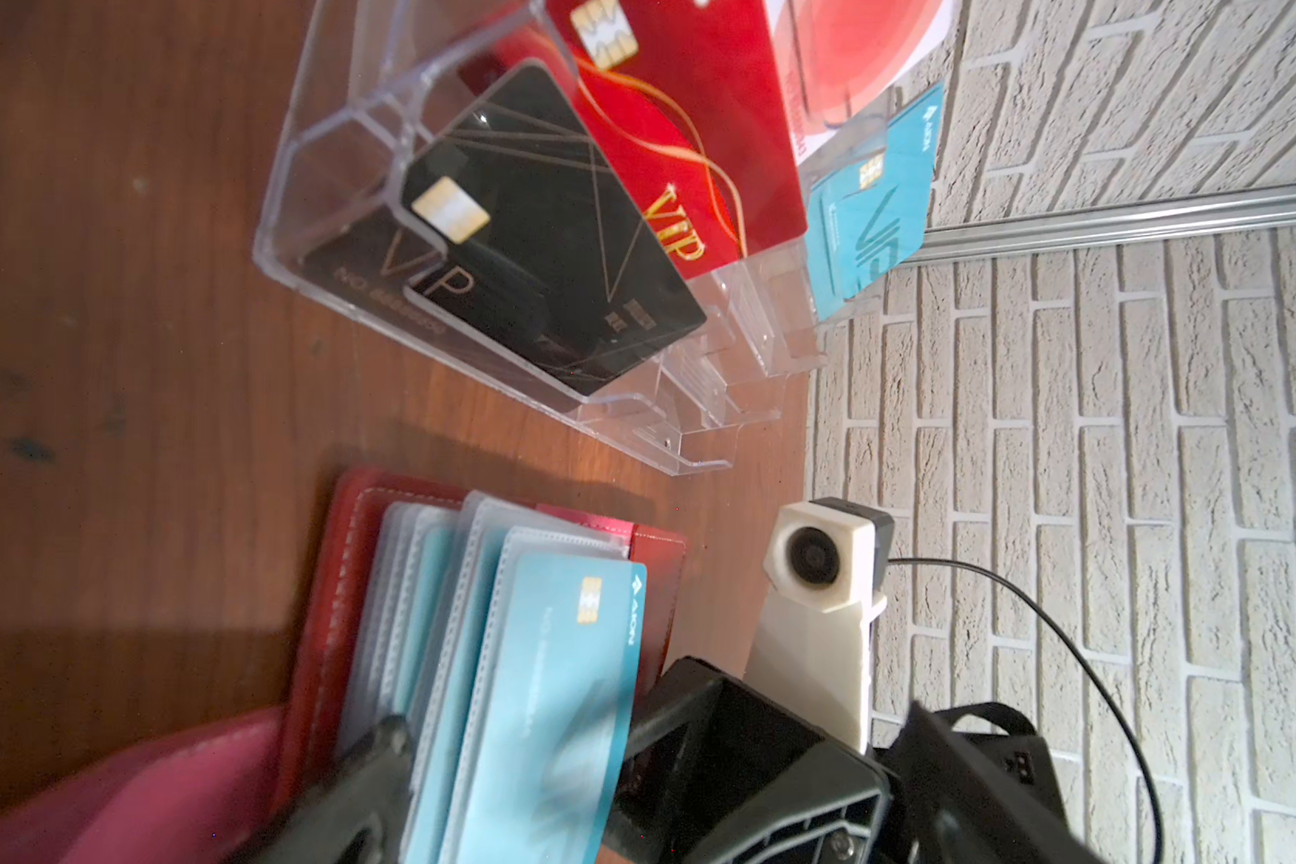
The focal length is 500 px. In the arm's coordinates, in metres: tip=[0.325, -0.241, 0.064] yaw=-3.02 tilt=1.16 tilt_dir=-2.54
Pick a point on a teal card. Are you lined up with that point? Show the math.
Teal card: pixel (567, 681)
Where the gripper would land if it went straight down: (517, 702)
Gap right in the picture ≈ 0.017 m
Gap up in the picture ≈ -0.002 m
Picture right, in the arm's axes = (cos(yaw), sin(yaw)) = (cos(-3.02), sin(-3.02)) = (-0.993, -0.121)
Picture up, in the arm's axes = (-sin(yaw), cos(yaw)) = (0.121, -0.993)
Move = gap right × picture right + gap up × picture up = 0.017 × (-0.993, -0.121) + (-0.002) × (0.121, -0.993) = (-0.017, 0.000) m
New position = tip + move = (0.325, -0.241) + (-0.017, 0.000) = (0.308, -0.241) m
Length of the move = √((-0.017)² + 0.000²) = 0.017 m
Lined up (within 0.02 m)? 0.017 < 0.02, so yes
